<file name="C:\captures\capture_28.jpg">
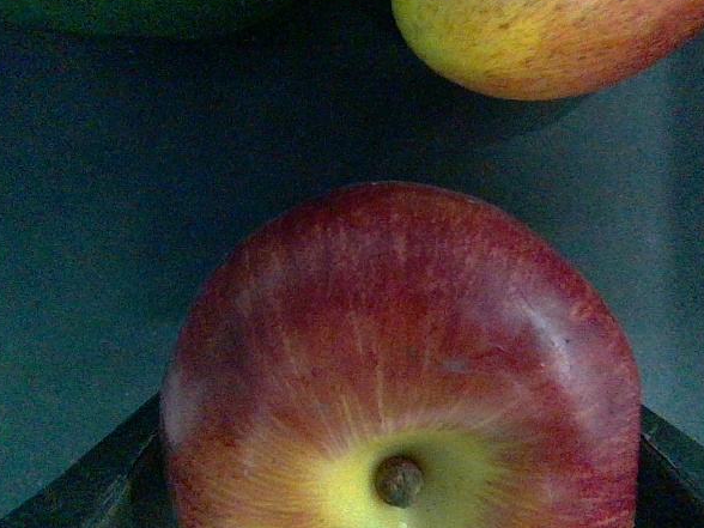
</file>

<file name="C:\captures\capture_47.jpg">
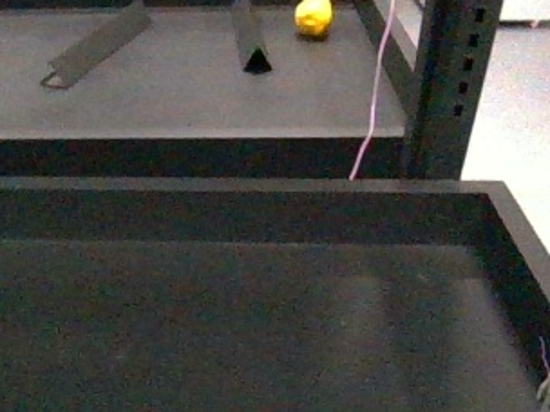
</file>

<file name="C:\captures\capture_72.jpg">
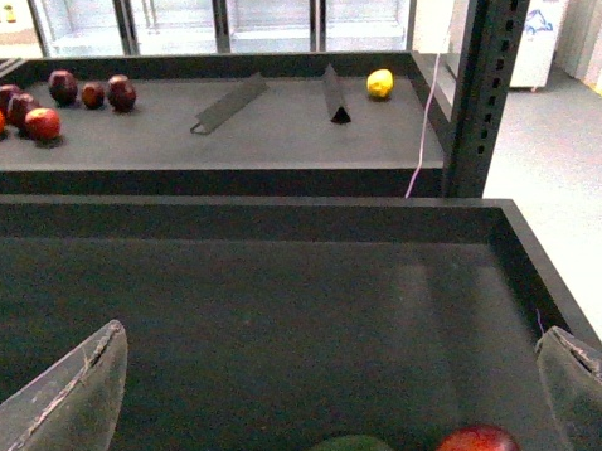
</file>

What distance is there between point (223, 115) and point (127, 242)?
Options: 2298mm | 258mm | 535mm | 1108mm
535mm
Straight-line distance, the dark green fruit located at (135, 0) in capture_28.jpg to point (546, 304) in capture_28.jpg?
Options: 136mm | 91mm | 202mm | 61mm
91mm
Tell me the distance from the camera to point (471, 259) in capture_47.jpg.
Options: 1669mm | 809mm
809mm
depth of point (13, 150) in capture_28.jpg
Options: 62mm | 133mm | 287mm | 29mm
133mm
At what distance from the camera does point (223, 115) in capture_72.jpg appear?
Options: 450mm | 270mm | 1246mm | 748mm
1246mm
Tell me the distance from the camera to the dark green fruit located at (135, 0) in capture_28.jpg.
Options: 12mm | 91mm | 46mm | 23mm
91mm
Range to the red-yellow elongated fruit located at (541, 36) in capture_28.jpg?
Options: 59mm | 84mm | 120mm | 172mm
84mm
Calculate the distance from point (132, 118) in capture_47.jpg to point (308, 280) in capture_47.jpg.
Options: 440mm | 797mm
440mm
